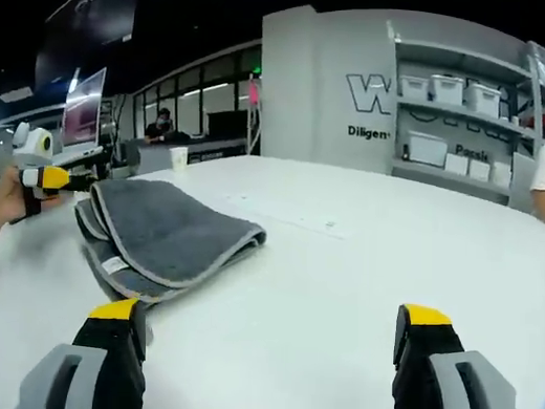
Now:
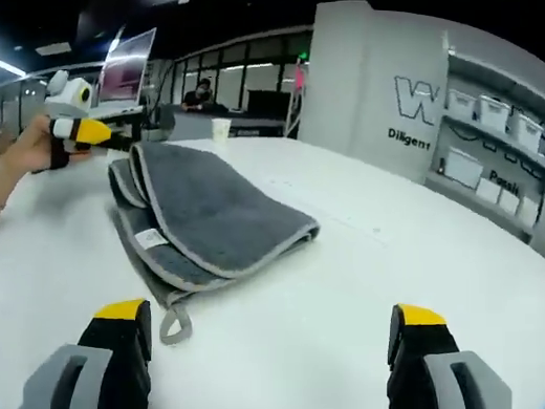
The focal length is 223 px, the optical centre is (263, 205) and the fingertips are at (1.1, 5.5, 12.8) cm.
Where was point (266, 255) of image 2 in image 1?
[213, 264]
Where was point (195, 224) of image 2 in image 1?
[150, 247]
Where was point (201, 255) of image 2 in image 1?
[155, 272]
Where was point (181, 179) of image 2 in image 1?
[139, 209]
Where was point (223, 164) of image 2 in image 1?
[175, 189]
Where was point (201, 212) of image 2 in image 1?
[155, 235]
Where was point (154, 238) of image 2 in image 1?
[117, 264]
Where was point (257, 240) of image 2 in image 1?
[205, 252]
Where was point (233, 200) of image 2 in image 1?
[185, 221]
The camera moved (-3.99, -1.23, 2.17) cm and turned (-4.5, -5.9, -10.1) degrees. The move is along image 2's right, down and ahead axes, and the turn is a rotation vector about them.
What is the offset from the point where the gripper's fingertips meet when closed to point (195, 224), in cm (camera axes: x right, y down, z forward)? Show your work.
Match in image 1: (150, 247)
Lens distortion: too large to triangulate
Depth: about 23.2 cm
Right of the camera: about -7.3 cm
Down from the camera: about 2.1 cm
From the fingertips = (right, down, depth) - fingertips = (-7.3, 2.1, 23.2) - (1.1, 5.5, 12.8) = (-8.4, -3.4, 10.4) cm
Is that point where the fingertips would close? no
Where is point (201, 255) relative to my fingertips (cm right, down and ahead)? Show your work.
Match in image 1: (155, 272)
Lens distortion: too large to triangulate
Depth: about 19.0 cm
Right of the camera: about -5.5 cm
Down from the camera: about 4.5 cm
From the fingertips = (right, down, depth) - fingertips = (-5.5, 4.5, 19.0) - (1.1, 5.5, 12.8) = (-6.6, -1.0, 6.2) cm
Is that point where the fingertips would close? no
